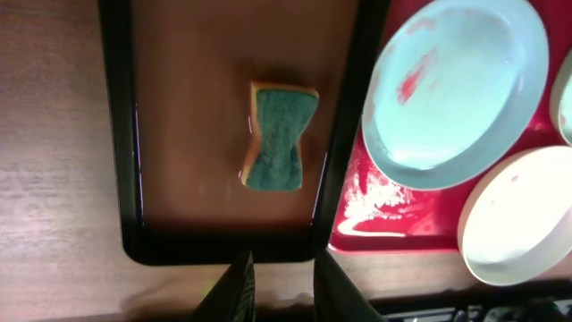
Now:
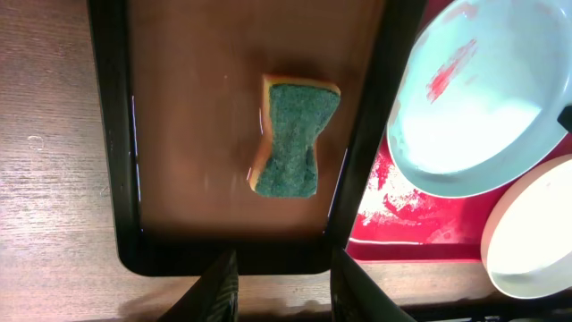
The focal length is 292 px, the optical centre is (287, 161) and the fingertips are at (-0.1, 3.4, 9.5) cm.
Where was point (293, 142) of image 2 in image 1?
[278, 140]
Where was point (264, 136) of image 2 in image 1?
[253, 135]
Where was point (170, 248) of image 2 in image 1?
[169, 241]
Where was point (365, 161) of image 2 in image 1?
[343, 156]
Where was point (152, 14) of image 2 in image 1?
[153, 32]
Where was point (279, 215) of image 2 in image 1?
[269, 208]
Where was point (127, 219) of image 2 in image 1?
[131, 213]
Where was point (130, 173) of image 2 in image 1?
[133, 172]
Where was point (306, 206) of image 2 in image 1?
[293, 198]
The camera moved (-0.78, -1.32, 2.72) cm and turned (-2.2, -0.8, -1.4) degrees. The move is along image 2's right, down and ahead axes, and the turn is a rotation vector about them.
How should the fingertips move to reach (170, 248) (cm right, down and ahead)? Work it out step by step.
Match in image 1: (169, 241)
Lens distortion: small
With the camera's turn undone = (169, 241) rotated by (2.2, 0.8, 1.4) degrees = (173, 226)
Parallax in y = 226 − 248 = -22 px
Pixels from centre = 226 − 161 = 65 px
Depth = (focal length × move down − pixels from centre × move ahead) ÷ parallax = (292 × (-1.32) − 65 × 2.72) ÷ (-22) = (-385.44 − 176.8) ÷ (-22) = -562.24 ÷ (-22) = 25.6 cm
Right of the camera ≈ -10.4 cm
Down from the camera ≈ 7.6 cm
From the fingertips = (right, down, depth) − fingertips = (-10.4, 7.6, 25.6) − (-0.1, 3.4, 9.5) = (-10.3, 4.2, 16.1) cm
Between the fingers? no
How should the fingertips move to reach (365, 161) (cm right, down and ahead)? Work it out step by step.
Match in image 1: (343, 156)
Lens distortion: small
With the camera's turn undone = (343, 156) rotated by (2.2, 0.8, 1.4) degrees = (348, 146)
Parallax in x = 348 − 365 = -17 px
Pixels from centre = 348 − 287 = 61 px
Depth = (focal length × move right − pixels from centre × move ahead) ÷ parallax = (292 × (-0.78) − 61 × 2.72) ÷ (-17) = (-227.76 − 165.92) ÷ (-17) = -393.68 ÷ (-17) = 23.2 cm
Right of the camera = (x − centre x) × depth ÷ focal length = (365 − 287) × 23.2 ÷ 292 = 6.2 cm
Down from the camera = (y − centre y) × depth ÷ focal length = (161 − 161) × 23.2 ÷ 292 = 0.0 cm
From the fingertips = (right, down, depth) − fingertips = (6.2, 0.0, 23.2) − (-0.1, 3.4, 9.5) = (6.3, -3.4, 13.7) cm
Between the fingers? no
